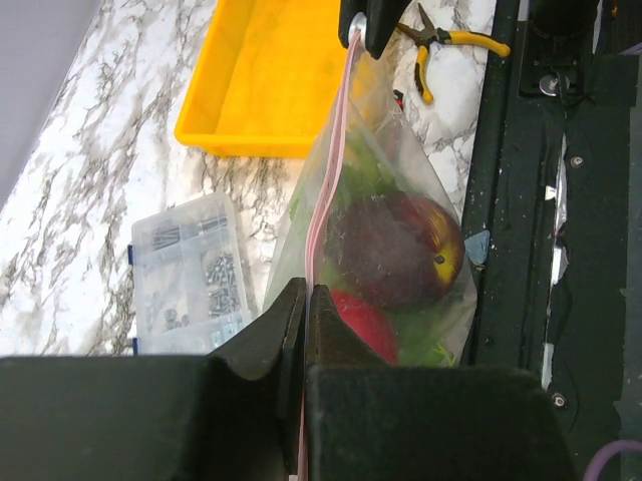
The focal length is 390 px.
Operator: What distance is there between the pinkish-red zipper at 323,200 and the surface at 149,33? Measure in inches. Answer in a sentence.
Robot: The actual distance between the pinkish-red zipper at 323,200 and the surface at 149,33 is close to 27.0 inches.
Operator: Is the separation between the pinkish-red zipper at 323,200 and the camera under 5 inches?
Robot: No
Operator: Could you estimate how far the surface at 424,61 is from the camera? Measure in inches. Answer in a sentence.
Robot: The surface at 424,61 appears at a camera distance of 19.4 inches.
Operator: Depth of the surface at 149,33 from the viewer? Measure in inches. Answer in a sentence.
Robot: The camera sees the surface at 149,33 at a depth of 26.5 inches.
